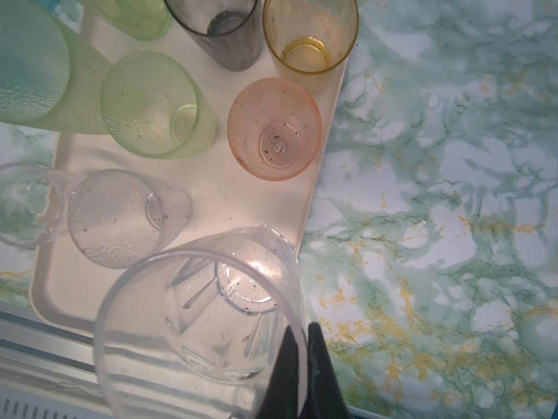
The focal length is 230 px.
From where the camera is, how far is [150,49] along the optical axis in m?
0.257

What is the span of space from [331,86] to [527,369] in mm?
401

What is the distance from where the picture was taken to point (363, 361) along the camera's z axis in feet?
0.915

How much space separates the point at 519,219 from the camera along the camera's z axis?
0.835 feet

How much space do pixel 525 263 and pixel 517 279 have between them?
21mm

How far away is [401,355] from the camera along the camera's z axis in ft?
0.906

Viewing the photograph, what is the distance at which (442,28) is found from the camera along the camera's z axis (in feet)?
0.787

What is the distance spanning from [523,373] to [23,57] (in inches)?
22.00

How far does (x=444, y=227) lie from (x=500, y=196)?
7.5 cm

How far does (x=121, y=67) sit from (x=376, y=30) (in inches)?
9.70

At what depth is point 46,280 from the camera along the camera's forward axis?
284 millimetres

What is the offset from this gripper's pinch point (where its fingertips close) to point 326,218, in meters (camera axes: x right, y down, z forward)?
(0.049, -0.038, 0.170)

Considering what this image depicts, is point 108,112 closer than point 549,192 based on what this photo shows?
Yes

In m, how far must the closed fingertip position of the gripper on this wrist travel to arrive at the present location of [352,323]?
0.212

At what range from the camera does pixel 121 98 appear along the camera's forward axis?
188mm

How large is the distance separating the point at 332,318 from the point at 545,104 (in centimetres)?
33.9

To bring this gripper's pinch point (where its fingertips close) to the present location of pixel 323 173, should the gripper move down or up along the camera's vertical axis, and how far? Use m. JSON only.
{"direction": "up", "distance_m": 0.087}

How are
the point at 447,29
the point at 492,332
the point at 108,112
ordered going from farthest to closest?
the point at 492,332 → the point at 447,29 → the point at 108,112

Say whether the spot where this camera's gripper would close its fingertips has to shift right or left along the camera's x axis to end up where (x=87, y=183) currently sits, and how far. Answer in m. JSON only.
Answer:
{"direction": "left", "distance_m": 0.153}

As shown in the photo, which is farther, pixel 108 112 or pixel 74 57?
pixel 108 112

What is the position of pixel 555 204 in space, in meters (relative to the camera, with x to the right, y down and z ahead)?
(0.328, -0.006, 0.251)

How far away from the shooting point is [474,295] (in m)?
0.265

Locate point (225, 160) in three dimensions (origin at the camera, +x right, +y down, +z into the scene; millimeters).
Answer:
(-57, -51, 263)

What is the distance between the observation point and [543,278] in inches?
10.22

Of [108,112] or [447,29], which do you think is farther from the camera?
[447,29]

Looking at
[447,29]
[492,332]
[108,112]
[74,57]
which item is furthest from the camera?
[492,332]

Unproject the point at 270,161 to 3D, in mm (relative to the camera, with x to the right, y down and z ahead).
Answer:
(-8, -50, 259)
